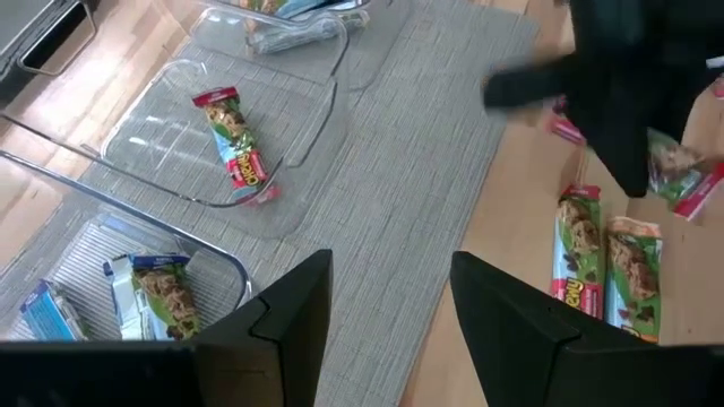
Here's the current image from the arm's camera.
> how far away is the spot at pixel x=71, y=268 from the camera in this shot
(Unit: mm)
~324 mm
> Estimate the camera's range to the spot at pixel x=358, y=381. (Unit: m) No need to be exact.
~0.28 m
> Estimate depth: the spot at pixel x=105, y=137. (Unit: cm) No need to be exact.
~38 cm
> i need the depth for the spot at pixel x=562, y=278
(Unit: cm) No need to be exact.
~29 cm
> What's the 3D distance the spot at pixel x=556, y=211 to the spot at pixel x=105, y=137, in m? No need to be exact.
~0.45 m
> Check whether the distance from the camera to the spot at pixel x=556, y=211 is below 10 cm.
no
